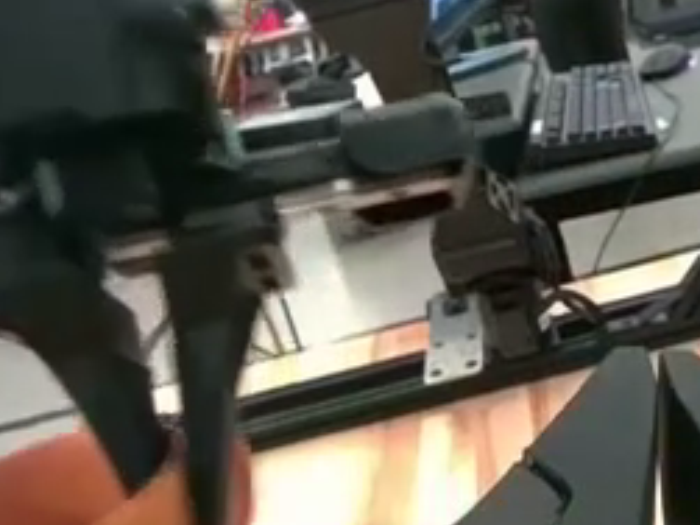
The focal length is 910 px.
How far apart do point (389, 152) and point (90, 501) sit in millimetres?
124

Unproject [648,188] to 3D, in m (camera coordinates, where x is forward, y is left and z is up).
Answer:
(1.030, -0.352, 0.088)

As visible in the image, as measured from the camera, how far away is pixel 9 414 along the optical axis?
12.136ft

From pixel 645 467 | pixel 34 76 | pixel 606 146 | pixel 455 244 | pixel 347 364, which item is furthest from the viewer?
pixel 606 146

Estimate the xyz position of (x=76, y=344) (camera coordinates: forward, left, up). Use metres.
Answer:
(0.237, 0.063, -0.019)

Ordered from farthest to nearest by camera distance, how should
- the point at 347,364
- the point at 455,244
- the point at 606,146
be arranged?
the point at 606,146, the point at 347,364, the point at 455,244

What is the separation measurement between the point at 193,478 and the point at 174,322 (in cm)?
3.8

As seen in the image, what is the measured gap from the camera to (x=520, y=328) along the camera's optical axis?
0.734m

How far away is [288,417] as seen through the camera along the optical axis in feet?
2.639

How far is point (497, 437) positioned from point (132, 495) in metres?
0.475

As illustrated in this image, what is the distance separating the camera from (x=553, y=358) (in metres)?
0.731

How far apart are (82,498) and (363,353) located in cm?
62.3

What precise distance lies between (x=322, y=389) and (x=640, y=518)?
0.774 m

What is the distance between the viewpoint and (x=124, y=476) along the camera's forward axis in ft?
0.780

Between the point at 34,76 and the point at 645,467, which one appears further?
the point at 34,76

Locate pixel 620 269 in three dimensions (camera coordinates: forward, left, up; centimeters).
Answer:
(87.5, -26.9, -0.8)

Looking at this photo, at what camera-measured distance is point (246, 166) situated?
0.811 ft

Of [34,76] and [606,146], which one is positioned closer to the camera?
[34,76]

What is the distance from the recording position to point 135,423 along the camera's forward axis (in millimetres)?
239

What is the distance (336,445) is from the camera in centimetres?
75.0

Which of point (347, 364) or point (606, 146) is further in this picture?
point (606, 146)

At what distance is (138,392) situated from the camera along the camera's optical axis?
9.50 inches

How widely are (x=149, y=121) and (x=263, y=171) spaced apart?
0.115ft
